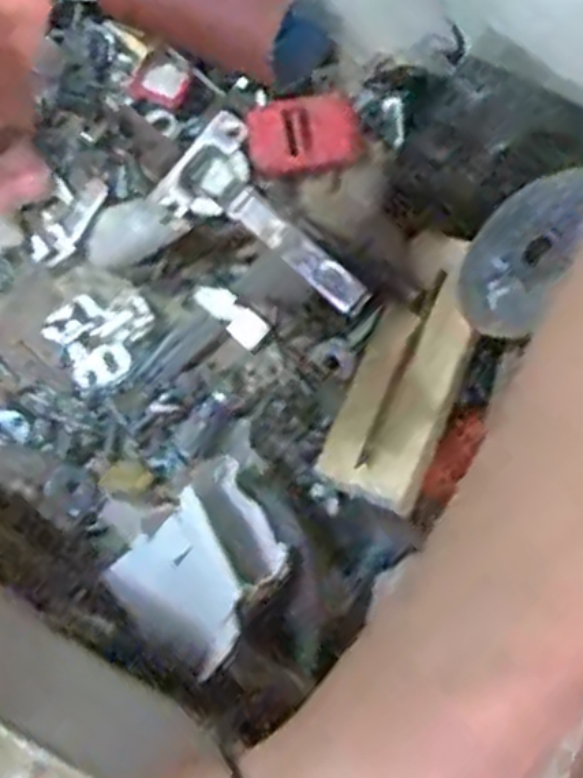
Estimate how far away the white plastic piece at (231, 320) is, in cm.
50.8
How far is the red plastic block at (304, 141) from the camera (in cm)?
48.2
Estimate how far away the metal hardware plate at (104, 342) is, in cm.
50.6
